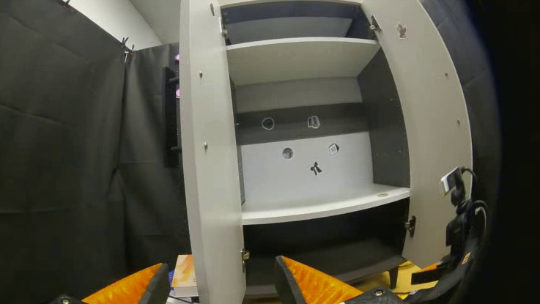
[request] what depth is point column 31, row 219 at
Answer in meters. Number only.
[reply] 0.540
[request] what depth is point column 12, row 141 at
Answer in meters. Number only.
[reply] 0.499
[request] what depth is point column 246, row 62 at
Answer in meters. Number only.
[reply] 0.601
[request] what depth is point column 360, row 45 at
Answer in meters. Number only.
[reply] 0.562
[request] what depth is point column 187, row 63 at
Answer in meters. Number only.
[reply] 0.227
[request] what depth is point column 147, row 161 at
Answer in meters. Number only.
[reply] 1.154
